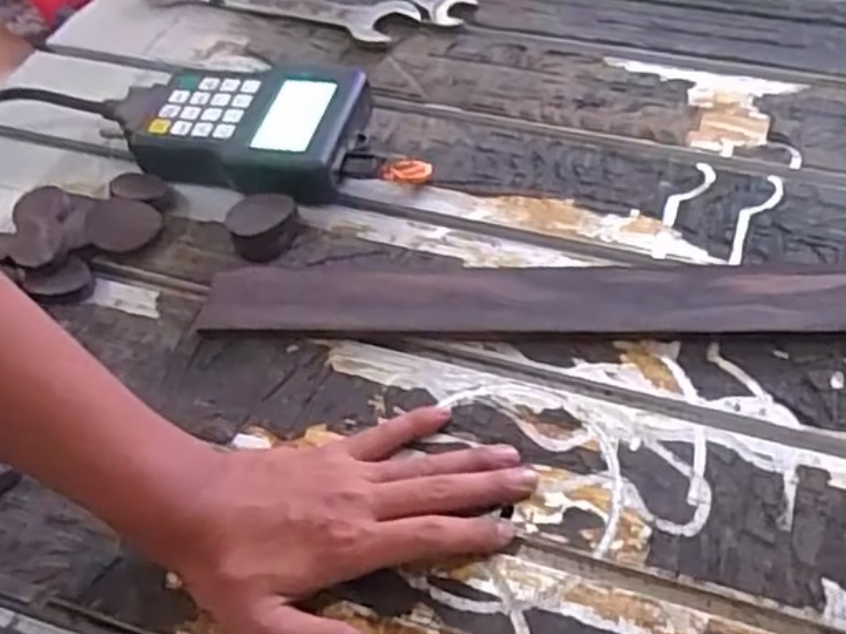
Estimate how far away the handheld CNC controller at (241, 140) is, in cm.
58.5
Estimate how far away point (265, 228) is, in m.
0.524
